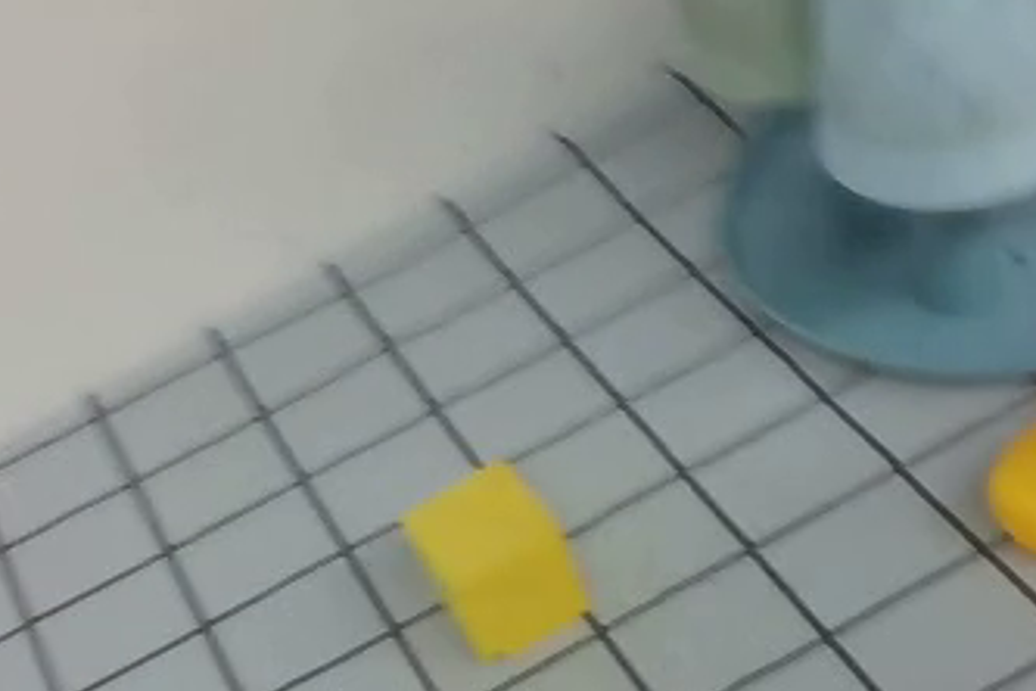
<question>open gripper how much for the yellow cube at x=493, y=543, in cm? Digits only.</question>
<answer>3.6</answer>
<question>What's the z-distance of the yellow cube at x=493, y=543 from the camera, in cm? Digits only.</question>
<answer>51.2</answer>
